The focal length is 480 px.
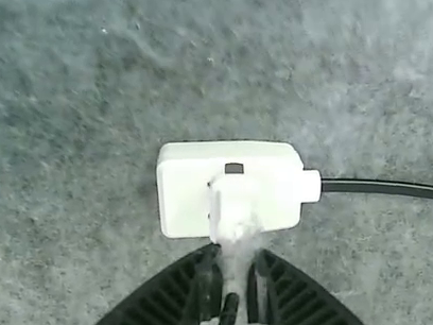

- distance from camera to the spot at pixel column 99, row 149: 18 centimetres
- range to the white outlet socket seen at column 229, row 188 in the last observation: 14 centimetres
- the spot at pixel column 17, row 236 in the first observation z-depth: 19 centimetres
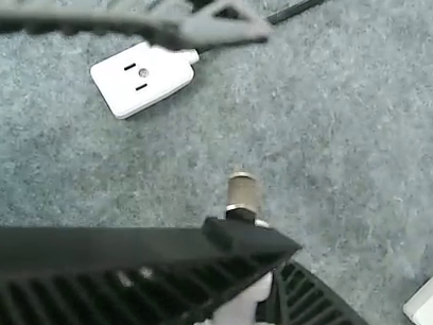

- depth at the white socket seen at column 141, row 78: 26 centimetres
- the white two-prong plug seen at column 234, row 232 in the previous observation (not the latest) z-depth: 14 centimetres
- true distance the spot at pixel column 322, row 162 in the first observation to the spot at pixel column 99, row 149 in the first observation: 8 centimetres
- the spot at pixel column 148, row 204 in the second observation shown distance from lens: 28 centimetres
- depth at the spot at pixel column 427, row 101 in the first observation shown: 17 centimetres
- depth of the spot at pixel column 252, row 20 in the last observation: 7 centimetres
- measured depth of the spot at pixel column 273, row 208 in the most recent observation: 28 centimetres
